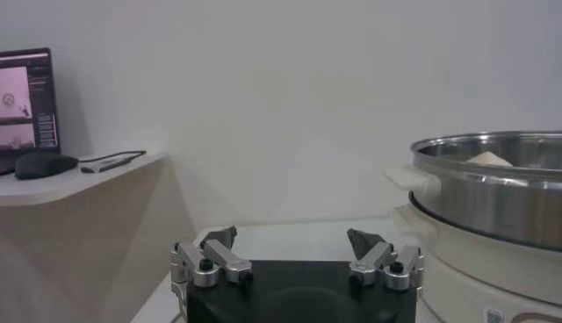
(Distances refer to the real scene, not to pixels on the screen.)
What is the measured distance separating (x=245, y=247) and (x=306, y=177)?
0.217 m

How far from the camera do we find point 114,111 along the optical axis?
2.313 ft

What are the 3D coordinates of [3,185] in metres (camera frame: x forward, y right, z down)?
(0.450, -0.437, 0.036)

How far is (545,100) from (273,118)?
604 millimetres

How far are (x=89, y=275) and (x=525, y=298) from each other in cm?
94.6

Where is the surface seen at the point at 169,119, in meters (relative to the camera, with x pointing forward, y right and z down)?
(0.700, -0.273, -0.104)

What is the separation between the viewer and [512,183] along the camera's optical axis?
0.870 ft

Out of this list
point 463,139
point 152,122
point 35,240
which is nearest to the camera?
point 463,139

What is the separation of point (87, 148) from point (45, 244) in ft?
1.012

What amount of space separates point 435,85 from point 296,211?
0.436m

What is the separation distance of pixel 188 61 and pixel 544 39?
0.784 meters

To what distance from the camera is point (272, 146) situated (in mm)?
697

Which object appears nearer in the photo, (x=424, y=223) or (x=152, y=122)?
(x=424, y=223)

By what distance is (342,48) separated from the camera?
2.126 feet

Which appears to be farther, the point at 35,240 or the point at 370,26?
the point at 35,240

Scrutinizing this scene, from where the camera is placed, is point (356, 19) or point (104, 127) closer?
point (356, 19)

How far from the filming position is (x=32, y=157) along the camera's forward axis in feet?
1.659

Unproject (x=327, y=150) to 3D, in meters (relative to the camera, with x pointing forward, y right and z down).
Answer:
(0.692, 0.107, -0.029)

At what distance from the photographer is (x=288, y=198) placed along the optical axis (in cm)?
71.9

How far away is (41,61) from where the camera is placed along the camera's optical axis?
65.5 cm

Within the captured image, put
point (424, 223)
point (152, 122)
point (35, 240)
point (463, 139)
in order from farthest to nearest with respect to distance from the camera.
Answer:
point (35, 240) > point (152, 122) > point (463, 139) > point (424, 223)

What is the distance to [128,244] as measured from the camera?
0.769m

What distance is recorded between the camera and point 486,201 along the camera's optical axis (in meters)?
0.282
